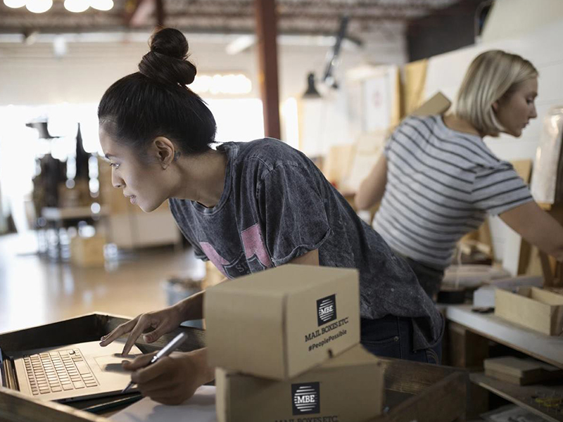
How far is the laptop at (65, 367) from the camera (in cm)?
120.3
